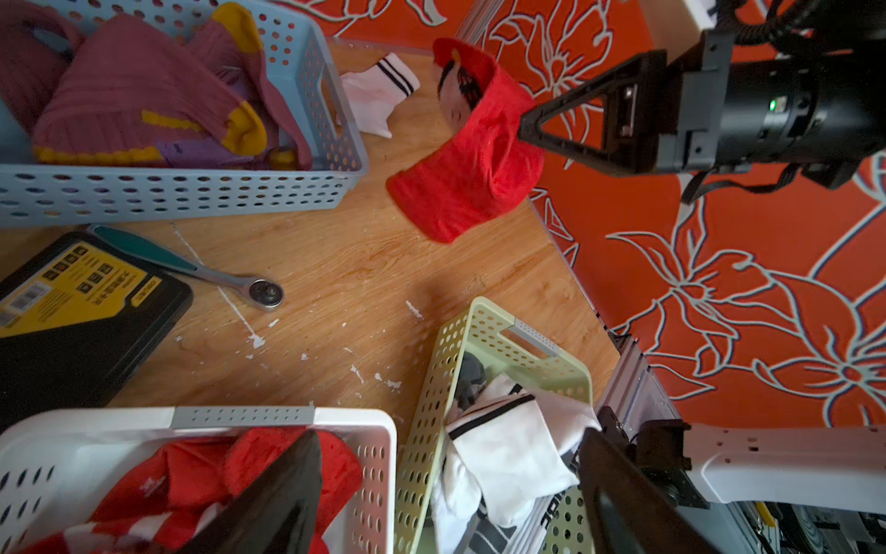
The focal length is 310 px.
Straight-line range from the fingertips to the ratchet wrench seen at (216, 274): 28.9 cm.
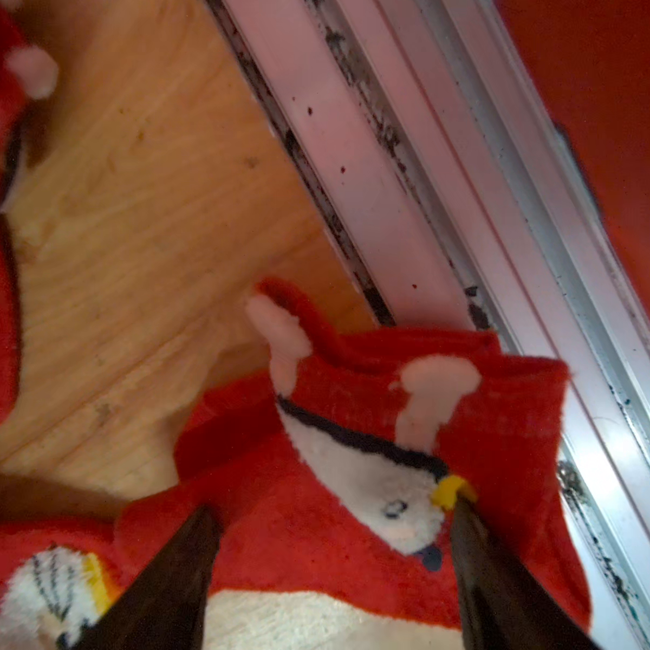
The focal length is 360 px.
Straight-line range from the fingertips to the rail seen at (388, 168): 9.7 cm.
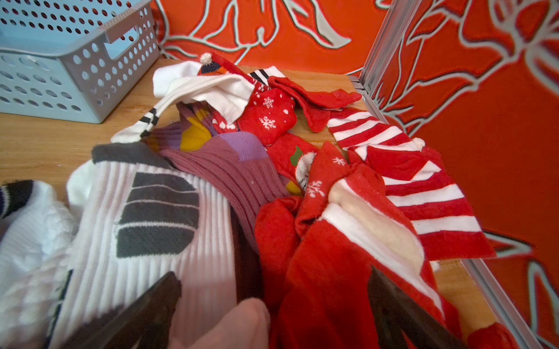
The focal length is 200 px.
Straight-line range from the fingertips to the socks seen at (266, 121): 17.1 cm.
